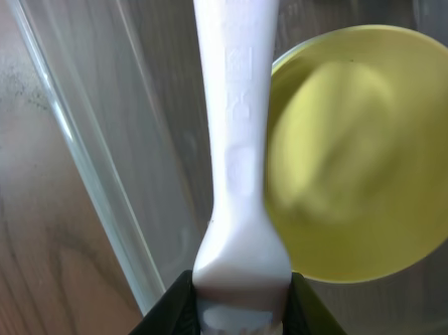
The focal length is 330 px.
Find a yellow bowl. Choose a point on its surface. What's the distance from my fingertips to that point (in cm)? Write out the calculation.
Where the fingertips would meet: at (236, 298), depth ≈ 9.5 cm
Yellow bowl: at (374, 223), depth ≈ 17.3 cm
Forward = object depth - fingertip depth = 17.3 - 9.5 = 7.8 cm
Right of the fingertips ≈ 7.3 cm
Down from the fingertips ≈ -1.1 cm
Total distance = sqrt(forward^2 + right^2 + down^2) = sqrt(7.8^2 + 7.3^2 + (-1.1)^2) = 10.7 cm
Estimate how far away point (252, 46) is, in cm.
7.0
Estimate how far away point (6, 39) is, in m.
0.178
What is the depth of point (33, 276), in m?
0.221
